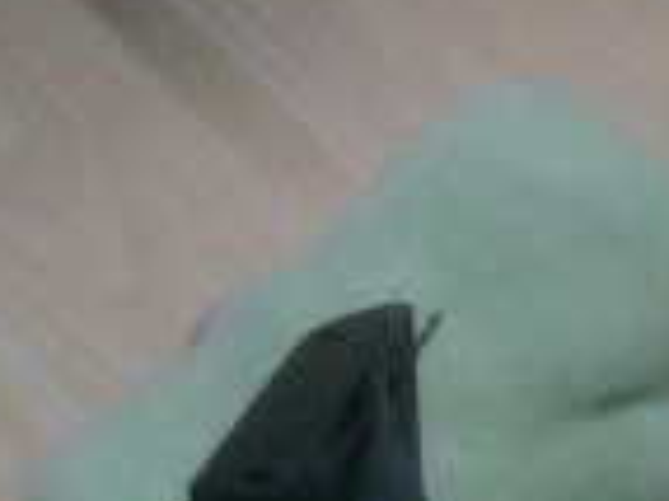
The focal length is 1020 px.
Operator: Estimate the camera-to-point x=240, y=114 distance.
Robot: 225 millimetres
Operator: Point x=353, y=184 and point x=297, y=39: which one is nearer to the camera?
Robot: point x=353, y=184
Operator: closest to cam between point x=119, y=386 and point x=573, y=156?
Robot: point x=573, y=156
